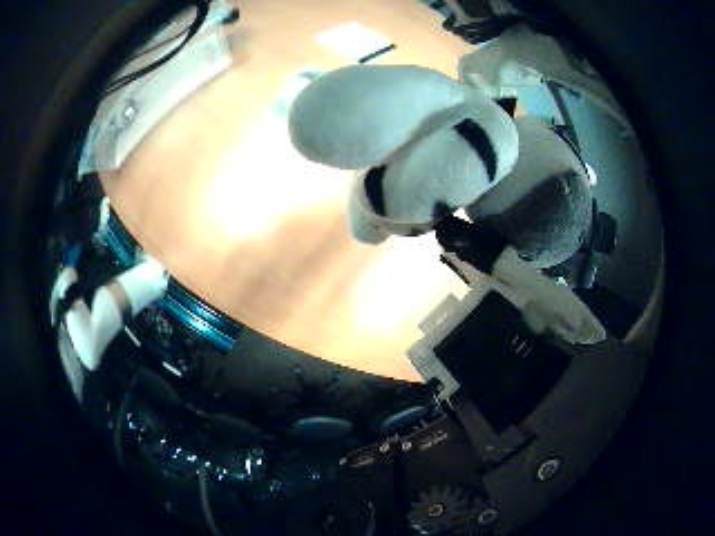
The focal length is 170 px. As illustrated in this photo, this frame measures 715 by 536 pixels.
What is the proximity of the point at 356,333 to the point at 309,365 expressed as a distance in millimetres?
1264

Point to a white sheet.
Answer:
[351, 39]

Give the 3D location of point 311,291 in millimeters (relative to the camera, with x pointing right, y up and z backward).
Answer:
(-91, -59, -355)

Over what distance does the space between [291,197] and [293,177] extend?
3.8 cm

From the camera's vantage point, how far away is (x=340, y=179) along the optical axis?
0.983ft

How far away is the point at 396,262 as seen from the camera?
1.256 ft

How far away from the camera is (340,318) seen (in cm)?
39.3

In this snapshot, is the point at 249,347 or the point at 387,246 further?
the point at 249,347

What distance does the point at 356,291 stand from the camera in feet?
1.248

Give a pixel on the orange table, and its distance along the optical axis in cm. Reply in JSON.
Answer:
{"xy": [258, 213], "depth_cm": 28.0}

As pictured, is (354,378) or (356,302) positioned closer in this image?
(356,302)

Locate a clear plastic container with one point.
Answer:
(161, 83)

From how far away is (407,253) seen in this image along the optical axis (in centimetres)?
38.3

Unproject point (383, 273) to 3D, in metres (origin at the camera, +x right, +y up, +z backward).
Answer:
(0.068, -0.022, -0.383)

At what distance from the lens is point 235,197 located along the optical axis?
25.8cm

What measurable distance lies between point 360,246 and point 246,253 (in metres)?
0.233

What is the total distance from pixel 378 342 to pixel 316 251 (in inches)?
12.28

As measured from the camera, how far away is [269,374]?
4.199ft

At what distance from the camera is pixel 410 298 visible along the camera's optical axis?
0.425m

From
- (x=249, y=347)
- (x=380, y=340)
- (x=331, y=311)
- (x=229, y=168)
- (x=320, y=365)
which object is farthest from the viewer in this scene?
(x=320, y=365)
